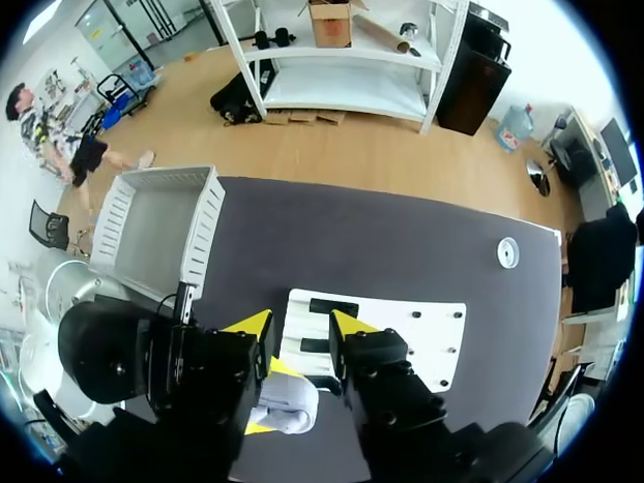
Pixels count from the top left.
I wonder if the point at (357,338) is further away from the camera than the point at (317,353).
no
I wonder if the point at (327,237) is further away from the camera than the point at (200,145).
no
I wonder if the point at (337,76) is further away from the camera than the point at (203,277).
yes
how far away is the point at (377,280) from the camera in this shot
Use a full sentence.
Measured from the camera, the point at (377,280) is 32.6 cm away.
